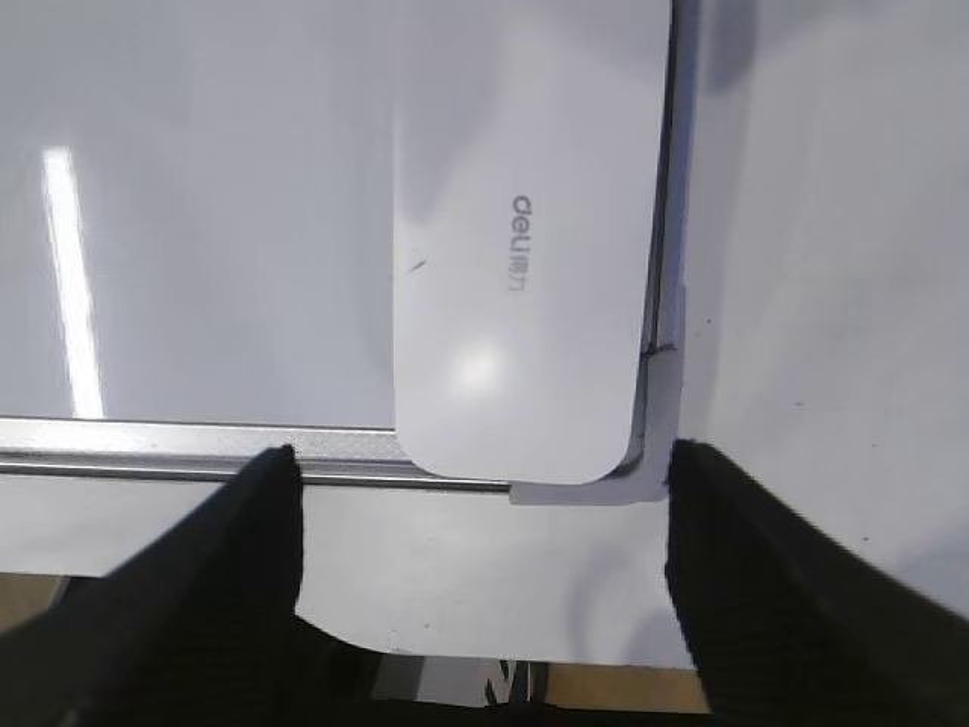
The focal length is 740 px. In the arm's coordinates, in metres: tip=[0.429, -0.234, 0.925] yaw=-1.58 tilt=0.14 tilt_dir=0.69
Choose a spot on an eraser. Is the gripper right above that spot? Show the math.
Eraser: at (523, 258)
Where the gripper would land: (500, 353)
Gap right in the image ≈ 0.006 m
Gap up in the image ≈ 0.024 m
Image right, in the arm's axes = (cos(yaw), sin(yaw)) = (cos(-1.58), sin(-1.58)) = (-0.009, -1.000)
Image up, in the arm's axes = (-sin(yaw), cos(yaw)) = (1.000, -0.009)
Move = gap right × image right + gap up × image up = 0.006 × (-0.009, -1.000) + 0.024 × (1.000, -0.009) = (0.024, -0.006) m
New position = tip + move = (0.429, -0.234) + (0.024, -0.006) = (0.453, -0.240) m
Length of the move = √(0.024² + (-0.006)²) = 0.025 m
Lined up (within 0.02 m)? 0.025 ≥ 0.02, so no
